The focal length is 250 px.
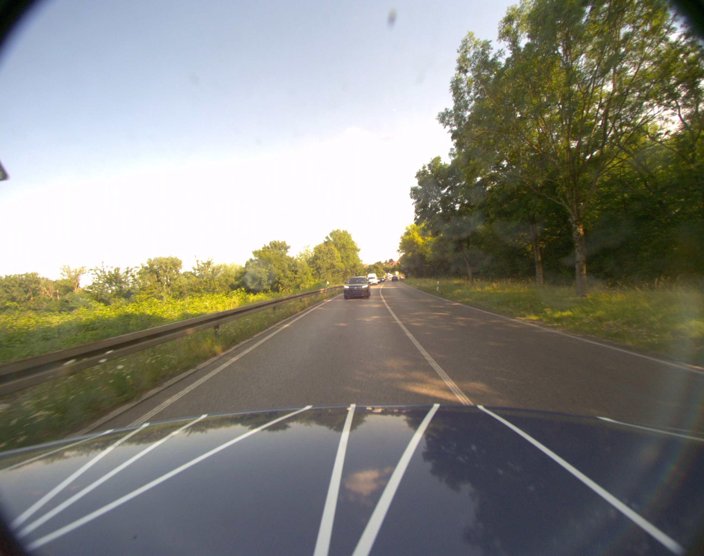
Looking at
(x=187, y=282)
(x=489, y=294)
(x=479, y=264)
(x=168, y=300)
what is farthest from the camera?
(x=479, y=264)

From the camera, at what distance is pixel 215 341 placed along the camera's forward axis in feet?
19.3

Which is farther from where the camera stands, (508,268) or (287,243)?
(287,243)

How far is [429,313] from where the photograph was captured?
1091 centimetres

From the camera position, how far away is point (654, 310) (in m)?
8.30

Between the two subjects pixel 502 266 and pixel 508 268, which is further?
pixel 502 266

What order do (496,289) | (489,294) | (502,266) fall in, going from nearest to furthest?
1. (489,294)
2. (496,289)
3. (502,266)

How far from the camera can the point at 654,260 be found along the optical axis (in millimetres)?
16441

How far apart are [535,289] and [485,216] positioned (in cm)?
619

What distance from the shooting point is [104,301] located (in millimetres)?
21609

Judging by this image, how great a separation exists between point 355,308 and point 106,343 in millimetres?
9477

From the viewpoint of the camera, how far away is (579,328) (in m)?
7.58

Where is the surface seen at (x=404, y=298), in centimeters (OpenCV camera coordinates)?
(383, 130, 1852)

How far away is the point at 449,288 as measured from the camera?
904 inches

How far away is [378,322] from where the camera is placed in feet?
29.4

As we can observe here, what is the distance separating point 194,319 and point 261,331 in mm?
3570

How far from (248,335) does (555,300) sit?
14.0 metres

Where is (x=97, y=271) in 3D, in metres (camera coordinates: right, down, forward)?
(-21.37, -0.78, 20.63)

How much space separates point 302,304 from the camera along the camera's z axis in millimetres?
13058

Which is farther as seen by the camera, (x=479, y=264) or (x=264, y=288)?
(x=479, y=264)

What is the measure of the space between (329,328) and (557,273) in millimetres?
25722

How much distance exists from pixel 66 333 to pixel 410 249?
196 feet

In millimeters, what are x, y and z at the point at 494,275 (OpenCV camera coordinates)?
(17937, -678, 31492)
